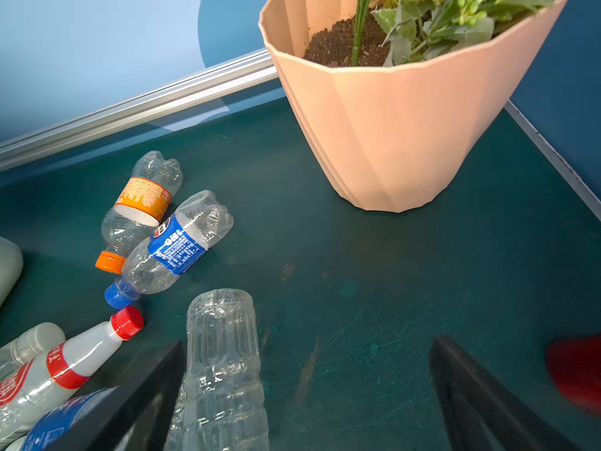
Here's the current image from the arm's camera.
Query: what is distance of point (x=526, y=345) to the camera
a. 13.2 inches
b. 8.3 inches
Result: b
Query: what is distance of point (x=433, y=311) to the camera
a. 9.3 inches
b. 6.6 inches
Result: a
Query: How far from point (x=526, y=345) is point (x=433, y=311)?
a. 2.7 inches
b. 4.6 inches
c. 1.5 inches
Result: a
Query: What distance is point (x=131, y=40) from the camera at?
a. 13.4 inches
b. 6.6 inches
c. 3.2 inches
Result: a
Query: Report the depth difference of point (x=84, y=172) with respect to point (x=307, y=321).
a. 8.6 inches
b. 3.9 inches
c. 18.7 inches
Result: a
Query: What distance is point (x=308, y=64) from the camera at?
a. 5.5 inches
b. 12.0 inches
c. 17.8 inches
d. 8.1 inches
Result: a
